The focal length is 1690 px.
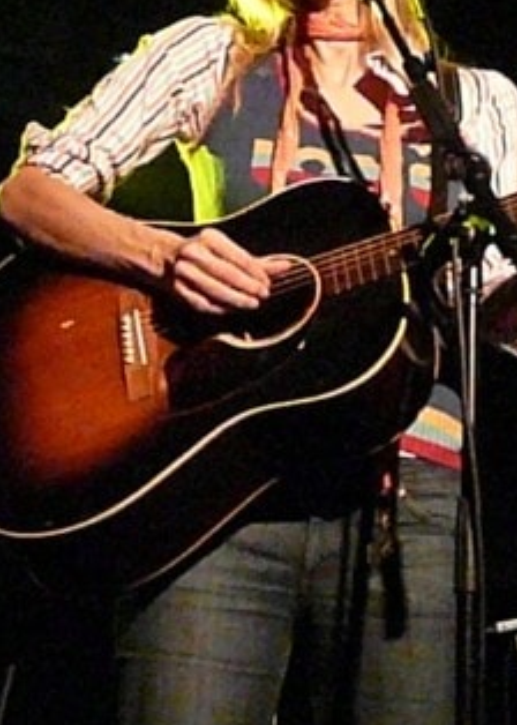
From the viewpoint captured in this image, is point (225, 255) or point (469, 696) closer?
point (469, 696)

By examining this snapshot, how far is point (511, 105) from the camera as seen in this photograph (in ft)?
7.86

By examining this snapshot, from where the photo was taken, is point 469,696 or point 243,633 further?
point 243,633

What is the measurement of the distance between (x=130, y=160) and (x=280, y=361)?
375mm

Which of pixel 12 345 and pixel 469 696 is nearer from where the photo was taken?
pixel 469 696

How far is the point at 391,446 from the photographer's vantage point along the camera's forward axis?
2096 millimetres

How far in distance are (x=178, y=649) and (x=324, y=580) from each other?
205mm

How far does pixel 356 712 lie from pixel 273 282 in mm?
543

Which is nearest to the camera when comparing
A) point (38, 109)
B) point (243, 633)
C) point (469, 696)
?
point (469, 696)

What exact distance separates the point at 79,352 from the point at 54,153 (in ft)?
0.87

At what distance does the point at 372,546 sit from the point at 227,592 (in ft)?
0.64

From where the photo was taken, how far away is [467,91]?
234cm

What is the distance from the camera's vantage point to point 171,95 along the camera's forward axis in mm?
2294

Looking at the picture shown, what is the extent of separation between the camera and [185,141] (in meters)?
2.33

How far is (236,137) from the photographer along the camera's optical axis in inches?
90.7

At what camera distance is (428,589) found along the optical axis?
81.7 inches

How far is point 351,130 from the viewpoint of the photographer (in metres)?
2.30

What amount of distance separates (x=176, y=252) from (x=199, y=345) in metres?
0.12

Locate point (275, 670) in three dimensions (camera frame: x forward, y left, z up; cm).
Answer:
(205, -2, -38)

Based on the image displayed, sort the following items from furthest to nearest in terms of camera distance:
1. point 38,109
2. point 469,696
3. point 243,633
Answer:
point 38,109 → point 243,633 → point 469,696

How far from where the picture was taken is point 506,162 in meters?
2.34

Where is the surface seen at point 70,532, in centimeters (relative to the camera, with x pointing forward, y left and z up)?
(206, 23, -21)

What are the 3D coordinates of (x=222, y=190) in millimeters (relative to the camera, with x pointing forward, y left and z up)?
(2301, 47, 229)
